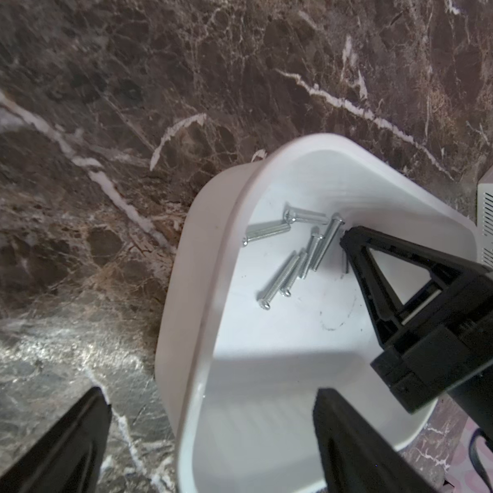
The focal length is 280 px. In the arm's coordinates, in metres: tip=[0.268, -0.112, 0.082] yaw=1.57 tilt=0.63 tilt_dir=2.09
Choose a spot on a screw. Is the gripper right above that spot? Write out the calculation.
Screw: at (266, 298)
Going straight down, the gripper lands at: (163, 343)
Error right in the picture ≈ 0.082 m
Error up in the picture ≈ 0.000 m
Picture right, in the arm's axes = (cos(yaw), sin(yaw)) = (cos(1.57), sin(1.57)) = (0.001, 1.000)
Picture up, in the arm's axes = (-sin(yaw), cos(yaw)) = (-1.000, 0.001)
Move = error right × picture right + error up × picture up = 0.082 × (0.001, 1.000) + 0.000 × (-1.000, 0.001) = (0.000, 0.082) m
Target = tip + move = (0.268, -0.112) + (0.000, 0.082) = (0.268, -0.030) m
Distance to move = √(0.000² + 0.082²) = 0.082 m
Lined up (within 0.02 m)? 0.082 ≥ 0.02, so no
